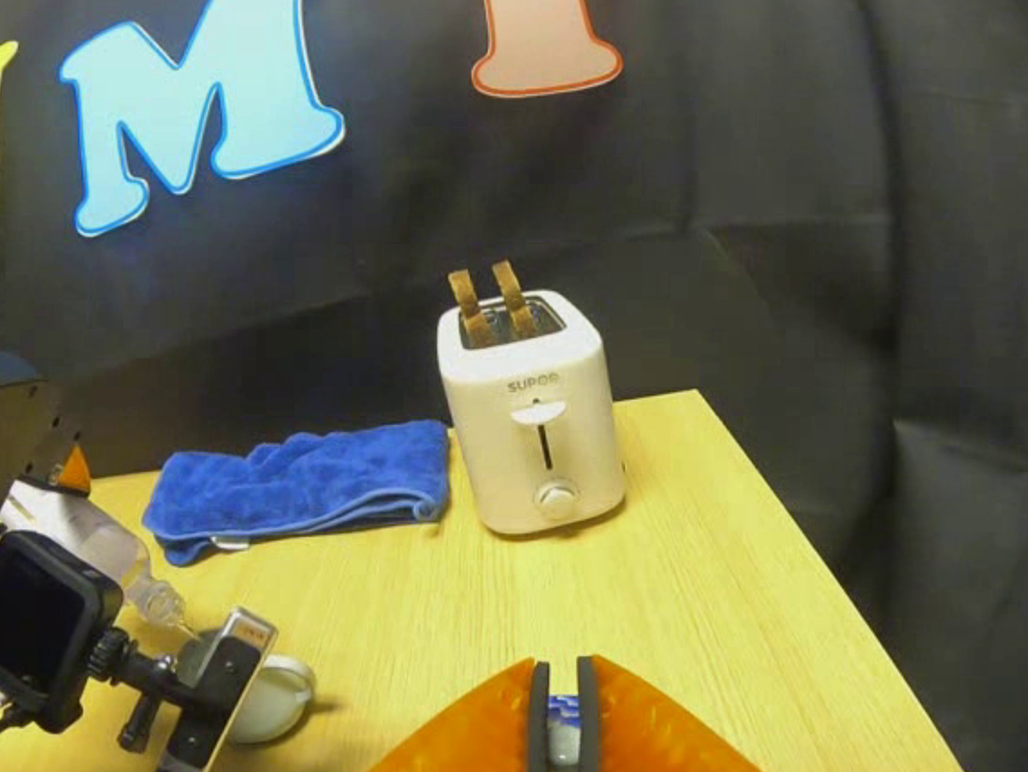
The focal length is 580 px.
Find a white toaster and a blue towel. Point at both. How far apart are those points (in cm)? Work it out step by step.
White toaster: pixel (526, 386), depth ≈ 39.4 cm
Blue towel: pixel (342, 480), depth ≈ 50.9 cm
Offset across the image ≈ 20.1 cm
Depth offset = 50.9 - 39.4 = 11.5 cm
Distance = √(offset across the image² + depth offset²) = √(20.1² + 11.5²) = 23.2 cm
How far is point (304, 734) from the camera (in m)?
0.279
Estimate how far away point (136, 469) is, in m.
0.645
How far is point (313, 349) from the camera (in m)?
0.601
